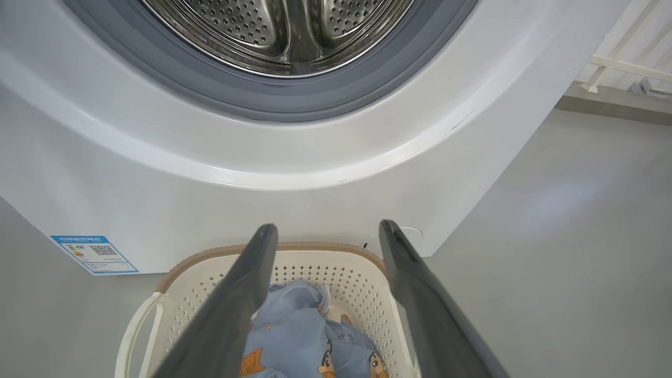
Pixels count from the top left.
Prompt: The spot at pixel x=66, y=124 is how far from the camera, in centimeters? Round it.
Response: It's roughly 20 centimeters from the lens.

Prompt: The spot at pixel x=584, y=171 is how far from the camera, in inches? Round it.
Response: 33 inches or so.

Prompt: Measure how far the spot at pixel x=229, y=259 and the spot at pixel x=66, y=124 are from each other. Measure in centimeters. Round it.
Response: My estimate is 21 centimeters.

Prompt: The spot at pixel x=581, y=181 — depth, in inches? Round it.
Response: I'd estimate 31 inches.

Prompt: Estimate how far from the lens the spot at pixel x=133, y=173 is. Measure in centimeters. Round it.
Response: It's 25 centimeters away.

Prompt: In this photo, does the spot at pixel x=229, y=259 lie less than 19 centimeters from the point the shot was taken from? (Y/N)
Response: N

